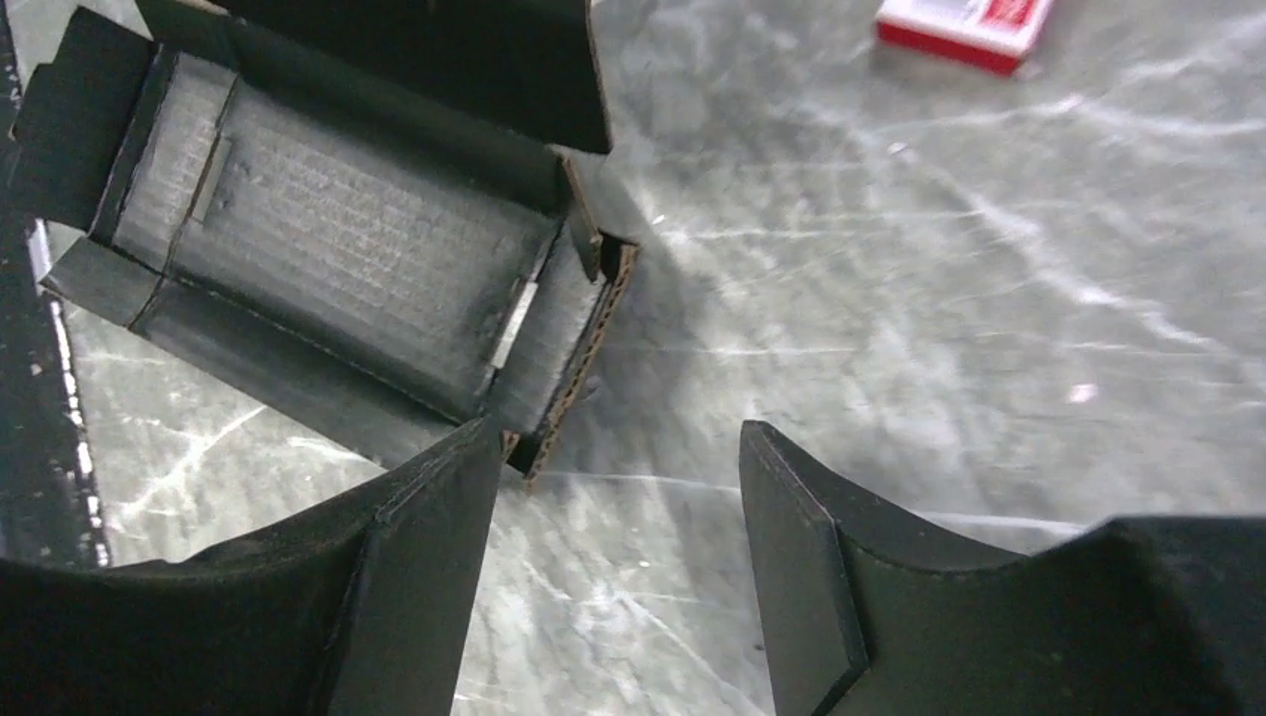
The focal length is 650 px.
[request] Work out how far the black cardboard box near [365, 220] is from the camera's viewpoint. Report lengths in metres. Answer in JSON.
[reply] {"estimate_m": 0.208}
